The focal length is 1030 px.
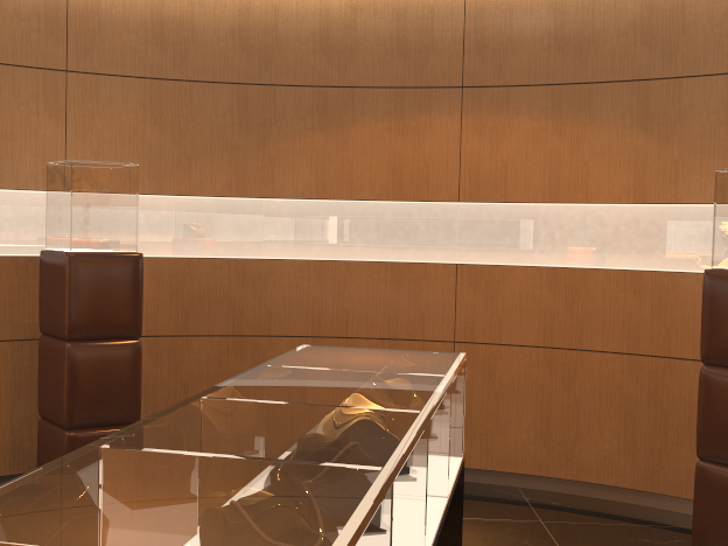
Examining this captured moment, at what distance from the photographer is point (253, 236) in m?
6.83

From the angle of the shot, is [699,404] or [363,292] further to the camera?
[363,292]

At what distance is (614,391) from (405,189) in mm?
1836

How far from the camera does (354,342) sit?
6941 millimetres

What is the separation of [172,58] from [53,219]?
1485 mm

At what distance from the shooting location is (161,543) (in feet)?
4.52

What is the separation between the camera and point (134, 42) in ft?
21.3

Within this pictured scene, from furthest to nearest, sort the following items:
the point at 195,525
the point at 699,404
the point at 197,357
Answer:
the point at 197,357
the point at 699,404
the point at 195,525

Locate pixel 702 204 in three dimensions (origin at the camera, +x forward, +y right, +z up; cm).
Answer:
(625, 197, 40)

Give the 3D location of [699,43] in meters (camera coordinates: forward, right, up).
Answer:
(6.24, 1.95, 1.34)

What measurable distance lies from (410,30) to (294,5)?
2.55 ft

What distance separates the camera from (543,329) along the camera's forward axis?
6723 mm

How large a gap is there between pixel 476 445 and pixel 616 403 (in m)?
0.94

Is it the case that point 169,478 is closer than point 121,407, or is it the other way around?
point 169,478

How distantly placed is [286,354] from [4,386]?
326 centimetres

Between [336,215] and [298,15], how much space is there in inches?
52.7

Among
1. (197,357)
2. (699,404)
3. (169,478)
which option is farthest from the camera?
(197,357)

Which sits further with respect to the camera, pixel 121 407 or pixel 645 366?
pixel 645 366

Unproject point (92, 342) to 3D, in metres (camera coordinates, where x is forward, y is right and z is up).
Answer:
(5.60, -1.49, -0.38)

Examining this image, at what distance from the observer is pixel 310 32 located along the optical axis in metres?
6.83

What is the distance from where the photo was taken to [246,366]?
22.5ft

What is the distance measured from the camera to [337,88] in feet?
22.5

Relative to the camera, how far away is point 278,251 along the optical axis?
687cm
